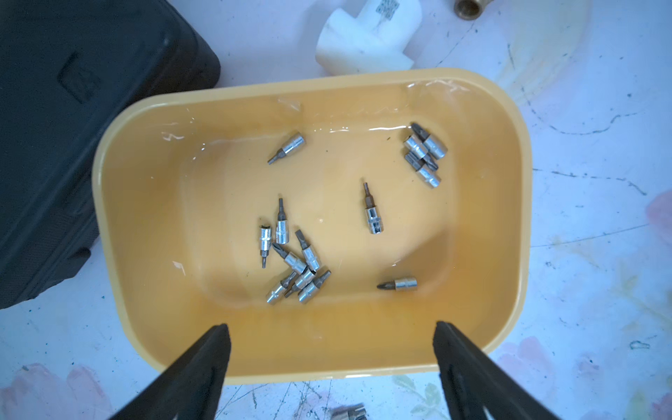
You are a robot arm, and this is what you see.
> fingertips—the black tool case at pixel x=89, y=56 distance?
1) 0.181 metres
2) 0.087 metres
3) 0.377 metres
1)
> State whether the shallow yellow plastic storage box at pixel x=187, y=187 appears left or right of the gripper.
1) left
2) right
1)
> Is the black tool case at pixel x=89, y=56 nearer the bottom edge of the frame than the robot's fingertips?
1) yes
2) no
2)
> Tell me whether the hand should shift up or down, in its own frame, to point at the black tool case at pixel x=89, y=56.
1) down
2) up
2)
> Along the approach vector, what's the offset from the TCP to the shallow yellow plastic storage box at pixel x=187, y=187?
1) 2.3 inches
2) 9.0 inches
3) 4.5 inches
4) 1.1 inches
3)
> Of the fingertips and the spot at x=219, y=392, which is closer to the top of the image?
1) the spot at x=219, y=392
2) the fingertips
2)
